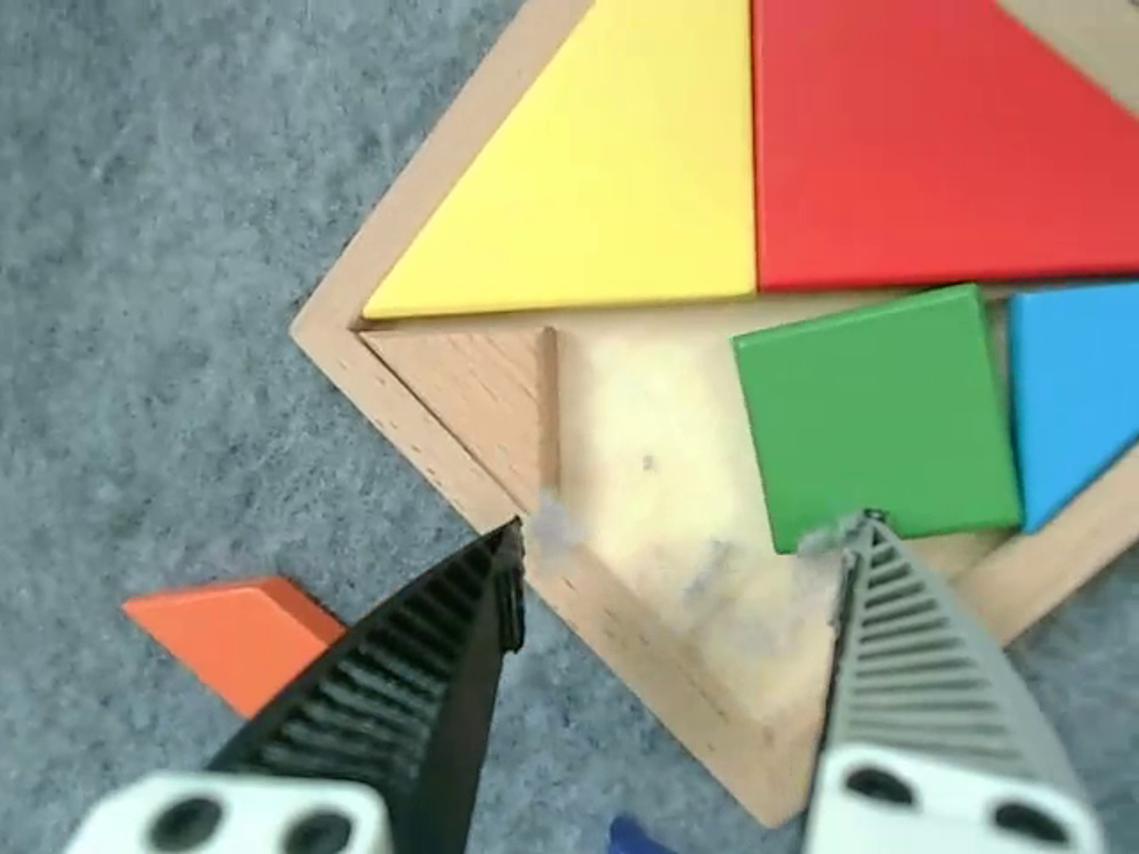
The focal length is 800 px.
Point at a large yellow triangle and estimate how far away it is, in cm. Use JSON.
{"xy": [605, 178], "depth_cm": 12.9}
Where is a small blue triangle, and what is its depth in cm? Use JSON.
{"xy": [1077, 401], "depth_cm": 11.2}
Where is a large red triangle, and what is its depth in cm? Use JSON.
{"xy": [926, 145], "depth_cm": 11.5}
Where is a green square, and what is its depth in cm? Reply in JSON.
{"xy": [881, 418], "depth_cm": 12.0}
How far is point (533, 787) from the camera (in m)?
0.154
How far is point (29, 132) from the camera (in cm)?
17.3
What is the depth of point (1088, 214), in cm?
11.0
